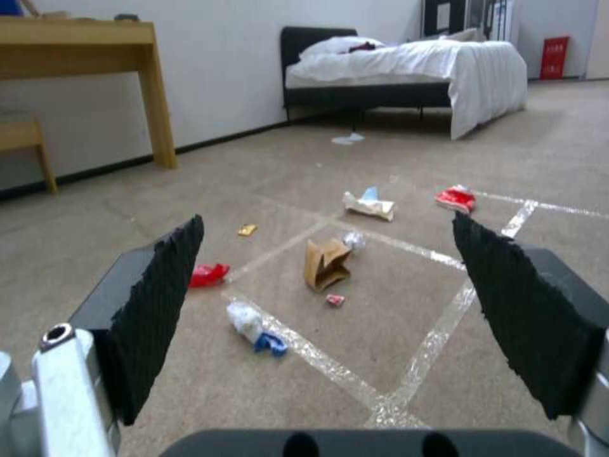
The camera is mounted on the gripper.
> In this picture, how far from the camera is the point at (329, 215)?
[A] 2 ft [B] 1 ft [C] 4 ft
C
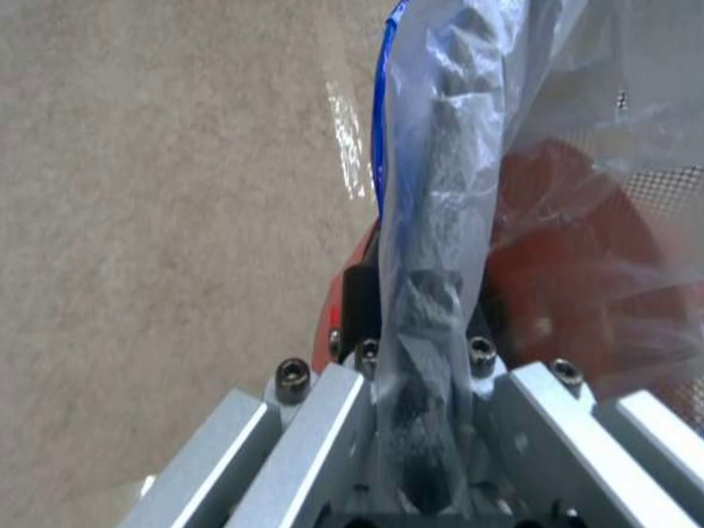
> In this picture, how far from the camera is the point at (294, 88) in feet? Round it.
2 ft
